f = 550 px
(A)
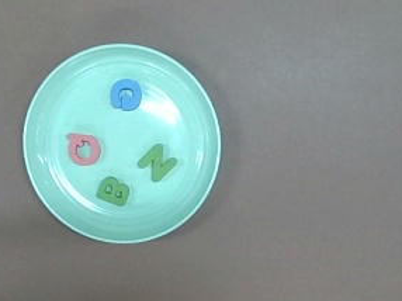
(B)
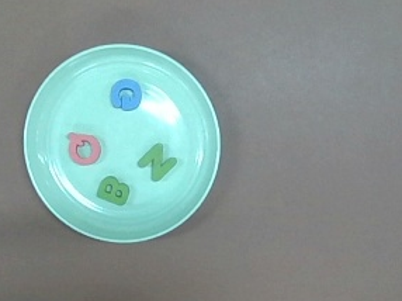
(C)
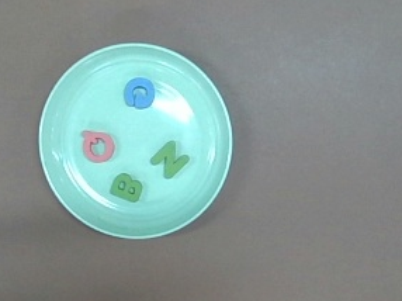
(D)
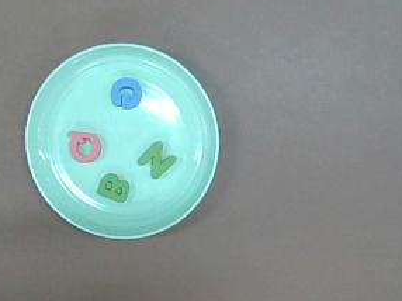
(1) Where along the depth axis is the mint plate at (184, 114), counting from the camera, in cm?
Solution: about 56.9cm
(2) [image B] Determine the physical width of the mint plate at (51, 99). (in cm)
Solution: about 20.0cm
